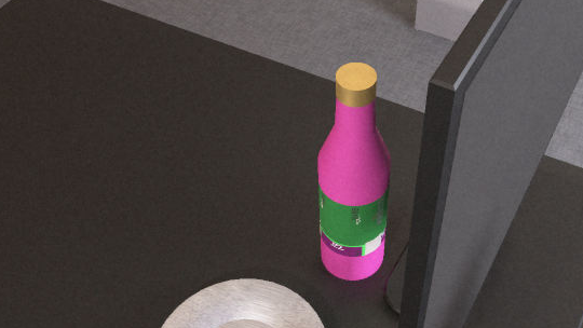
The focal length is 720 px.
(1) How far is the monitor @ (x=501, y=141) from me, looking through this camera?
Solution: The camera is 319mm from the monitor @ (x=501, y=141).
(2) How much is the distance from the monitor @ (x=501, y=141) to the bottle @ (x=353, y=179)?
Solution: I get 249mm.
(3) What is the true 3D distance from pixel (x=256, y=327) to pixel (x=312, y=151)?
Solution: They're about 213mm apart.
